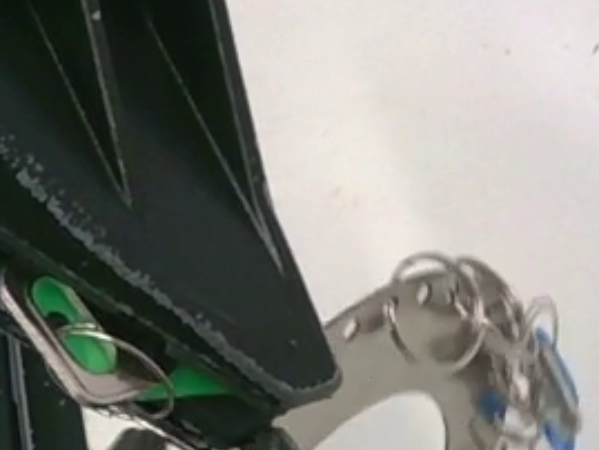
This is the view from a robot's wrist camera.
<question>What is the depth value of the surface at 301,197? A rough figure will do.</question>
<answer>Approximately 18 inches</answer>
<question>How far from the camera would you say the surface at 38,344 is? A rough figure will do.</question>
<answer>Approximately 5 inches</answer>
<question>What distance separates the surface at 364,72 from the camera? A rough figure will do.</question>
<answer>Approximately 19 inches</answer>
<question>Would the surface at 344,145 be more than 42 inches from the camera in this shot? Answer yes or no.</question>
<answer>No</answer>
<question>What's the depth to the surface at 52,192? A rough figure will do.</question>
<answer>Approximately 4 inches</answer>
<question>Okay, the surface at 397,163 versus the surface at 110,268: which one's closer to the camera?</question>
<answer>The surface at 110,268</answer>
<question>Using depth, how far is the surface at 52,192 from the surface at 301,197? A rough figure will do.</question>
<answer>Approximately 14 inches</answer>
